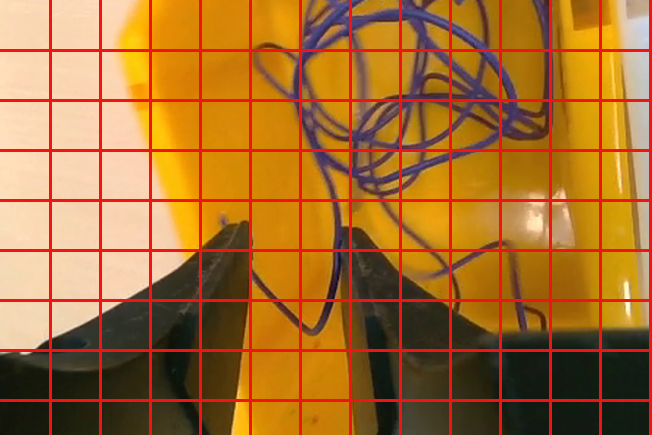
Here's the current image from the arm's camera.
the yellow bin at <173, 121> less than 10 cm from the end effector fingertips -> yes
